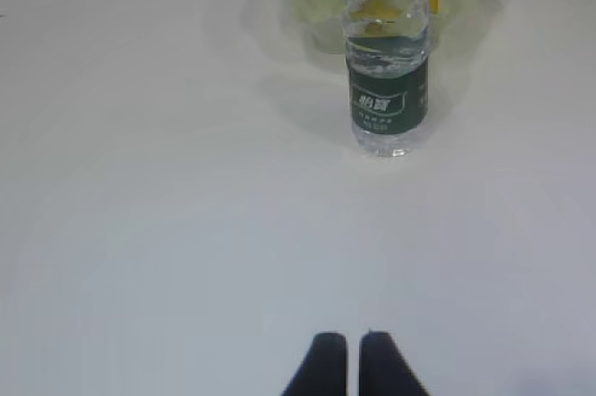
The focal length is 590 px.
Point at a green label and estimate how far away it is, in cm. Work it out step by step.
Position in the image: (386, 106)
Endpoints: (350, 100), (426, 96)
Size in pixels = √((426 - 350)² + (100 - 96)²) = 76 px
True size ≈ 5.6 cm
Distance = focal length · true size / size in pixels = 590 · 5.6 / 76 = 43.5 cm
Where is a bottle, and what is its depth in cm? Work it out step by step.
Position in the image: (386, 4)
Endpoints: (346, 53), (427, 53)
Size in pixels = 427 - 346 = 81 px
True size ≈ 5.5 cm
Distance = focal length · true size / size in pixels = 590 · 5.5 / 81 = 40.1 cm
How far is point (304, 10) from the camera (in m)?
0.581
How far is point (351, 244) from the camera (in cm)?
42.2
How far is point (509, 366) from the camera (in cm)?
35.6
